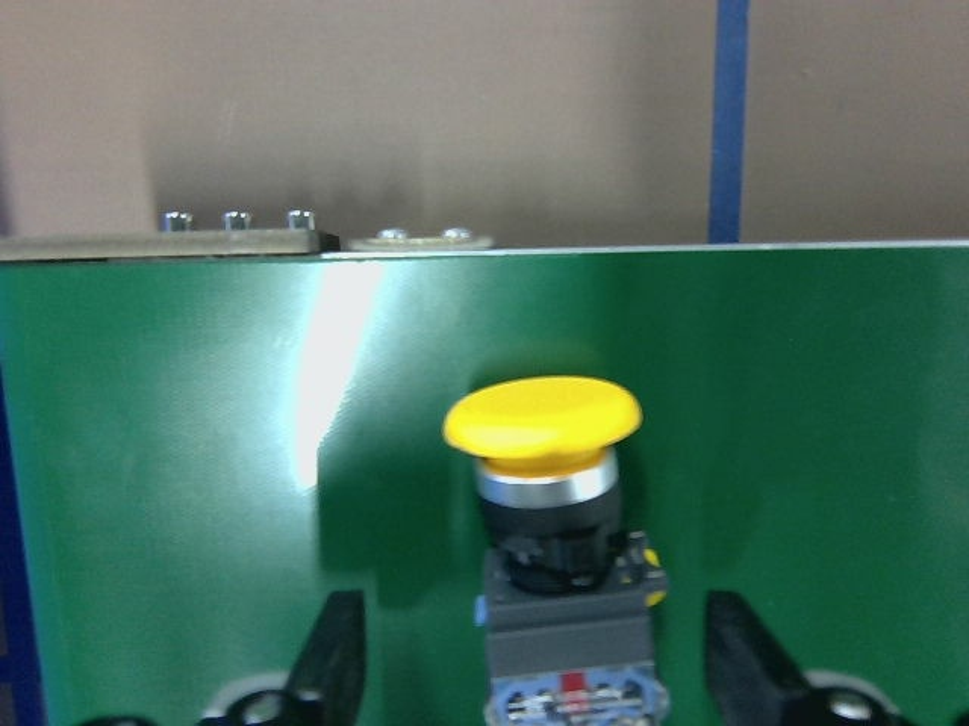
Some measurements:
**Find the offset of the yellow button seen at x=550, y=424 from the fingertip point, expressed in the gripper frame.**
right by 0.1 cm, then up by 4.6 cm, then back by 0.7 cm

